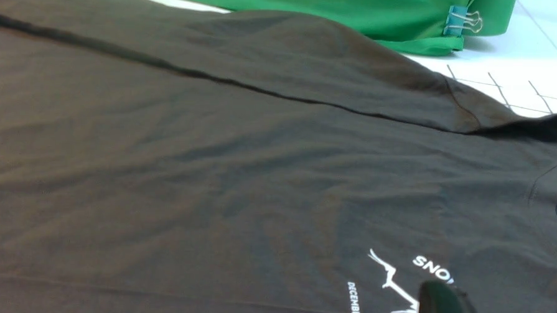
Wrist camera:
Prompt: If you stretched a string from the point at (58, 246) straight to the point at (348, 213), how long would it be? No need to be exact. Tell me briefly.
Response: distance from the point at (58, 246) to the point at (348, 213) is roughly 7 in

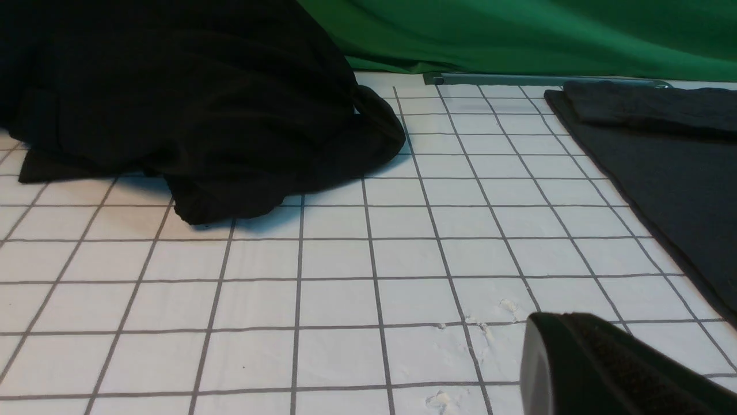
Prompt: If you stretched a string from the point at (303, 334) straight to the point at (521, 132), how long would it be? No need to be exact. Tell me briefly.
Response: distance from the point at (303, 334) to the point at (521, 132) is roughly 12 in

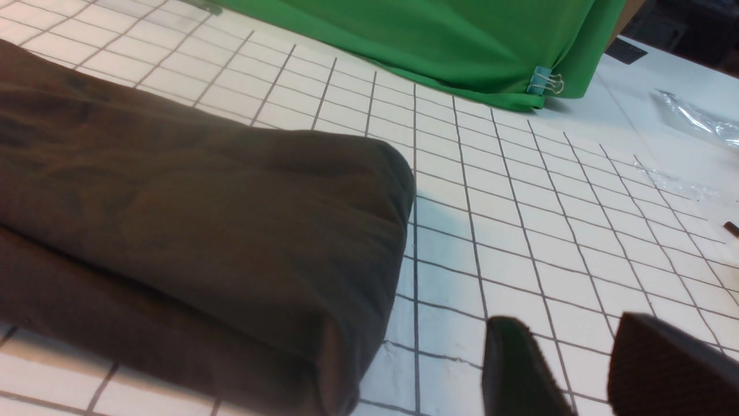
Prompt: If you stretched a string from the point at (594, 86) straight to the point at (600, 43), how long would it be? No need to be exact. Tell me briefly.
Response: distance from the point at (594, 86) to the point at (600, 43) is roughly 10 in

